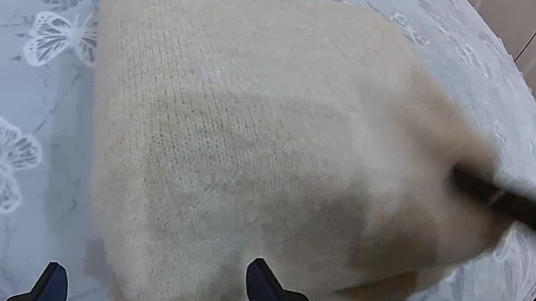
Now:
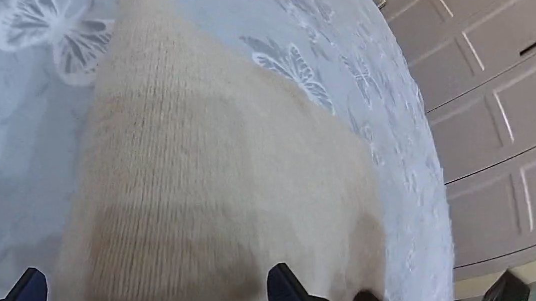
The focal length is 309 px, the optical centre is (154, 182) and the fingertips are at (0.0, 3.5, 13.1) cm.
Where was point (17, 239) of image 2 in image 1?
[80, 191]
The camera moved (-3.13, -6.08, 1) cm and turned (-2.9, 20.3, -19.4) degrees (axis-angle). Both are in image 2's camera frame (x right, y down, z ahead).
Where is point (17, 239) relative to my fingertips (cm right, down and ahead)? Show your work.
Match in image 1: (80, 191)
Lens distortion: large, but it has little effect on this depth
Without the rotation = (80, 191) rotated by (2.9, -20.3, 19.4) degrees = (-46, 126)
Shift in y = 126 - 239 = -113 px
Pixels from centre = 126 - 182 = -56 px
Depth = (focal length × move down - pixels from centre × move ahead) / shift = (309 × (-6.08) - (-56) × 1) / (-113) = (-1878.72 - (-56)) / (-113) = -1822.72 / (-113) = 16.1 cm
Right of the camera ≈ -7.8 cm
Down from the camera ≈ 3.3 cm
From the fingertips = (right, down, depth) - fingertips = (-7.8, 3.3, 16.1) - (0.0, 3.5, 13.1) = (-7.8, -0.2, 3.0) cm
Between the fingers? no
